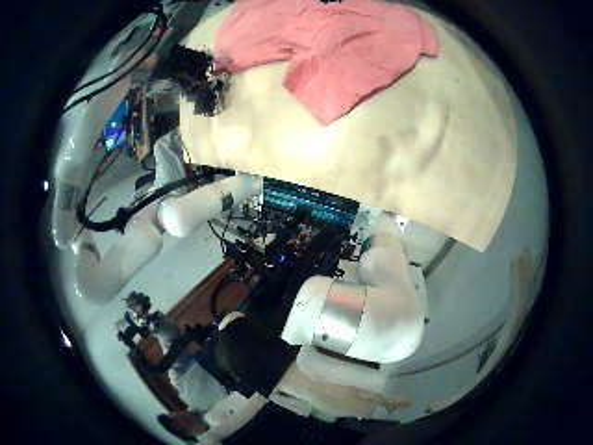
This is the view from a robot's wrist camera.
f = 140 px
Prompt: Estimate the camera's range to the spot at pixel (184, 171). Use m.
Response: Looks like 0.997 metres.

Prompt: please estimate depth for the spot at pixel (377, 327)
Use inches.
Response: Estimated at 4.1 inches.

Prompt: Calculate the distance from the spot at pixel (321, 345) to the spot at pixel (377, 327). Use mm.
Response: I get 68 millimetres.

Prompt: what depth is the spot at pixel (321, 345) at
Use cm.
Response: About 12.6 centimetres.

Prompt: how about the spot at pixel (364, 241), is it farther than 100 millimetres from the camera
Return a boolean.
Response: true

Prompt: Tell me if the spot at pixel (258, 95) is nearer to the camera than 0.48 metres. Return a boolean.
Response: true

